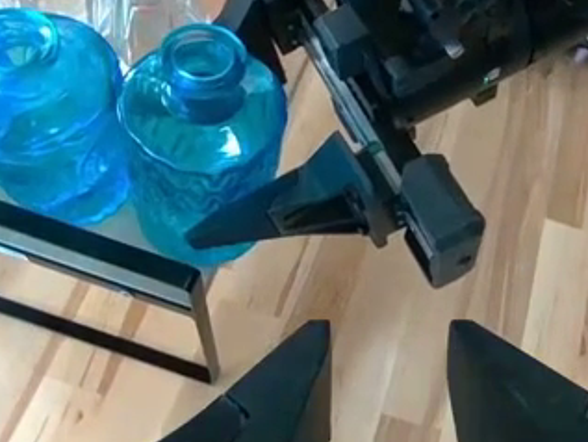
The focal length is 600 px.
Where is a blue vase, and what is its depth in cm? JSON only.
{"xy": [201, 110], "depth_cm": 21.0}
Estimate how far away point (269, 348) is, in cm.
42.5
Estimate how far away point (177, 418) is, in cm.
39.7
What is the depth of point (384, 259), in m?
0.465
